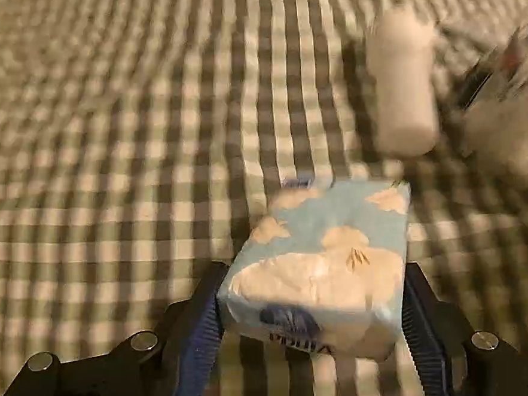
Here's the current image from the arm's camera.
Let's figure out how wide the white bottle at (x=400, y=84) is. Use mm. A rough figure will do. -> approximately 34 millimetres
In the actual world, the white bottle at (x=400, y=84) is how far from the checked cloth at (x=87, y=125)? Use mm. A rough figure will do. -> approximately 186 millimetres
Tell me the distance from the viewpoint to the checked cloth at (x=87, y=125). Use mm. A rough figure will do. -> approximately 189 millimetres
